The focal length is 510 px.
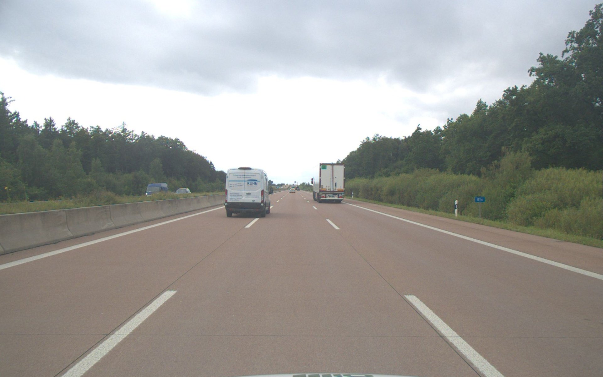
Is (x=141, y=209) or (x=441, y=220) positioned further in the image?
(x=441, y=220)

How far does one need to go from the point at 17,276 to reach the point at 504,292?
7.83m

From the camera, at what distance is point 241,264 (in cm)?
1009

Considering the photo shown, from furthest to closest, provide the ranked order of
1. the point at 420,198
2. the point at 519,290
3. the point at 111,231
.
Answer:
the point at 420,198
the point at 111,231
the point at 519,290

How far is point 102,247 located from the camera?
41.6 feet

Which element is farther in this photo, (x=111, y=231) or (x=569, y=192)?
(x=569, y=192)

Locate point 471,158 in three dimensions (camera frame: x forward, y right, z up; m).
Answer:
(78.61, 25.66, 3.92)

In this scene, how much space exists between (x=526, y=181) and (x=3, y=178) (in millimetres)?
64996

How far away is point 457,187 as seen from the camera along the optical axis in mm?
42126

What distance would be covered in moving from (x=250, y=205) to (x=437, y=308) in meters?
17.3

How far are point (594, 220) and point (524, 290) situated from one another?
18.1 metres

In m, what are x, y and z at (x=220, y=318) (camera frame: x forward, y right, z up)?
(5.97, -1.01, -1.49)

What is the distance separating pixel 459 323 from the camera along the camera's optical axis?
5890 millimetres

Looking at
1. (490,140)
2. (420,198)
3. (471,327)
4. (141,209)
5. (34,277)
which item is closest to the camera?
(471,327)

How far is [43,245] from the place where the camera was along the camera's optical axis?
504 inches

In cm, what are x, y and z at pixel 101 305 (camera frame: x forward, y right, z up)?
(653, -264, -148)

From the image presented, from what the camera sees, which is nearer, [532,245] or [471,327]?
[471,327]

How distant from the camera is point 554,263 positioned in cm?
1060

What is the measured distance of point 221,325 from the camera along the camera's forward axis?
5.62m

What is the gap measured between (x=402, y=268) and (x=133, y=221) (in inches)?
527

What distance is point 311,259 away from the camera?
10782 mm

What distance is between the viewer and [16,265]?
31.7ft

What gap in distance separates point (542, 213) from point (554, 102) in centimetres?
3229
